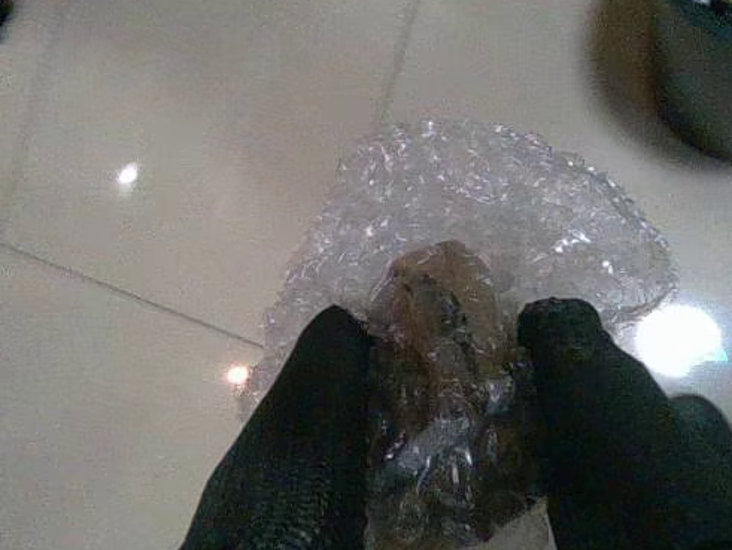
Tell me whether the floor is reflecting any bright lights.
Yes, bright light spots are reflected on the shiny floor.
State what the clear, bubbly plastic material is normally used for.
It is normally used to cushion and protect fragile items during packing or shipping.
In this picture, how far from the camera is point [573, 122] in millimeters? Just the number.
612
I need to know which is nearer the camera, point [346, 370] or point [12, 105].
point [346, 370]
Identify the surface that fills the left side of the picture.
A glossy beige tiled floor
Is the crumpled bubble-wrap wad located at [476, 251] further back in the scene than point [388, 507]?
Yes
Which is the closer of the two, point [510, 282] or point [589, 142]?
point [510, 282]
